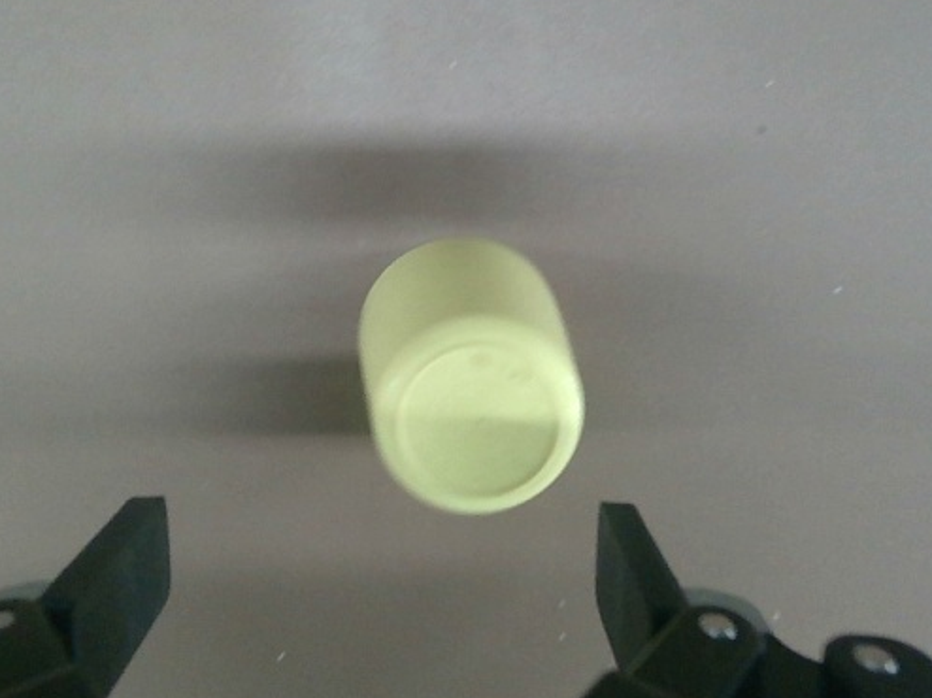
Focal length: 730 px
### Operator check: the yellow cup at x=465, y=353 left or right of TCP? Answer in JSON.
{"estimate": "right"}

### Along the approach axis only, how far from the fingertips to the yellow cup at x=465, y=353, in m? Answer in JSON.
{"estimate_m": 0.029}

